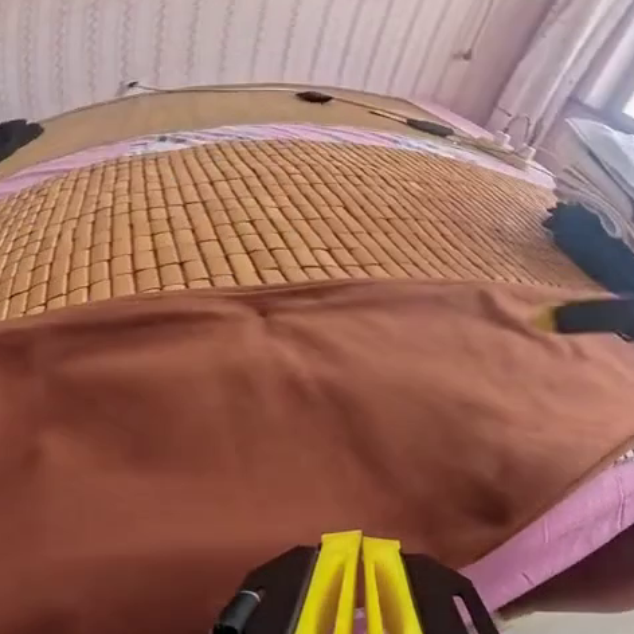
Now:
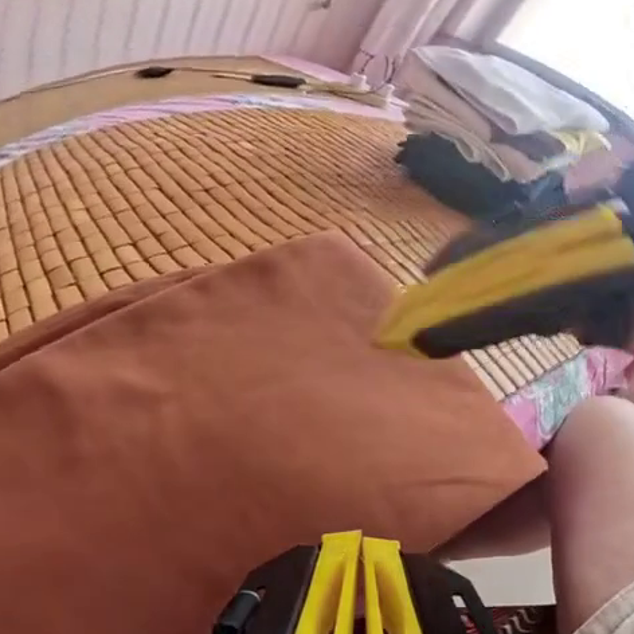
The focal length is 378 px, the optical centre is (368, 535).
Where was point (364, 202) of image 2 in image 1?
[521, 259]
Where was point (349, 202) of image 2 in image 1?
[509, 257]
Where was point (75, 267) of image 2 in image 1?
[277, 255]
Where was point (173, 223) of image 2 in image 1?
[362, 241]
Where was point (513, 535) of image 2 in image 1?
[614, 591]
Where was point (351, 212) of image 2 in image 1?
[511, 267]
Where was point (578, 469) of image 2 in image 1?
out of view
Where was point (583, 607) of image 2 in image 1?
out of view
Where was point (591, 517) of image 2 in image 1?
out of view
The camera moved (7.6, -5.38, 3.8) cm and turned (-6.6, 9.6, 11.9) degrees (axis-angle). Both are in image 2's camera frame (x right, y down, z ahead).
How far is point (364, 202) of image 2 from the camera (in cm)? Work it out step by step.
Match in image 1: (521, 259)
Lens distortion: too large to triangulate
Depth ≈ 45.7 cm
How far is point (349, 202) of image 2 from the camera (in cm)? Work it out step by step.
Match in image 1: (509, 257)
Lens distortion: too large to triangulate
Depth ≈ 44.6 cm
